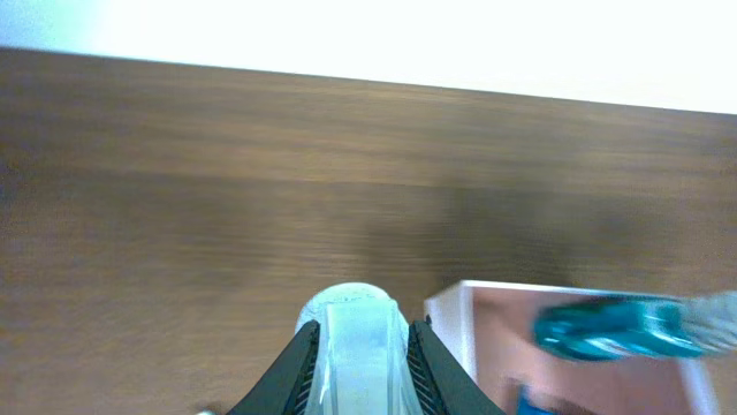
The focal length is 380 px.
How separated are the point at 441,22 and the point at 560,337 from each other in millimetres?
340

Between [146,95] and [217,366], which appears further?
[146,95]

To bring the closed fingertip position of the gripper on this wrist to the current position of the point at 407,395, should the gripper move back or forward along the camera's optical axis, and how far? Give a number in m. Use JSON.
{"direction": "back", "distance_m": 0.018}

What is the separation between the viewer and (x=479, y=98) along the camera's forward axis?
0.50 meters

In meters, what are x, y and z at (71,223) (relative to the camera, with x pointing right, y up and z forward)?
(-0.285, -0.014, 0.354)

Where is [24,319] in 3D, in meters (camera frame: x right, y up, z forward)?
(-0.294, -0.095, 0.316)

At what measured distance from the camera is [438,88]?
1.633 feet

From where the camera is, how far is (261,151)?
41.8cm

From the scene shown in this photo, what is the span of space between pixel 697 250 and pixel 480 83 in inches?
13.34

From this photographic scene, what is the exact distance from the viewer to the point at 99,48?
1.395 ft

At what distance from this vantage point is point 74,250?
13.57 inches

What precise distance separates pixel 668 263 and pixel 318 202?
42.0cm

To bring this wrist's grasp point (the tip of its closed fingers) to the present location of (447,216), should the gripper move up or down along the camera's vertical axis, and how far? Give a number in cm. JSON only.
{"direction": "up", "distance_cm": 2.5}

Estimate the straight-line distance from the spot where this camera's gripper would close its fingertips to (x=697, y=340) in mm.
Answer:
264

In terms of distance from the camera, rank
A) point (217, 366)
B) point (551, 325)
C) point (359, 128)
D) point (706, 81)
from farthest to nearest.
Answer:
point (706, 81), point (359, 128), point (551, 325), point (217, 366)

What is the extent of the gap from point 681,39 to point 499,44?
0.691 feet

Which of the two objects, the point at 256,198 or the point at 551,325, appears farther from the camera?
the point at 256,198

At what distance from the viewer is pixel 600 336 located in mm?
295

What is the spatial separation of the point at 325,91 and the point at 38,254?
33.5 centimetres

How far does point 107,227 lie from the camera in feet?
1.17

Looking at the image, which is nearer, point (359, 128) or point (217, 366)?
point (217, 366)

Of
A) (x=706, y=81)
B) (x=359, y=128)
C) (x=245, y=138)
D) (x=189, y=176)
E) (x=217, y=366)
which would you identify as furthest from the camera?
(x=706, y=81)

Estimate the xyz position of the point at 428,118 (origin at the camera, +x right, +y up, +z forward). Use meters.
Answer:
(0.075, 0.115, 0.475)

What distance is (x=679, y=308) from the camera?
0.813 feet

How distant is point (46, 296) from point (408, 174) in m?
0.37

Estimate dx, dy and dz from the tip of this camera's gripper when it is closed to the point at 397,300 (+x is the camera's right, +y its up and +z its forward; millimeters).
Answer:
(29, -58, 278)

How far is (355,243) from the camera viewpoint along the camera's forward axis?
15.38 inches
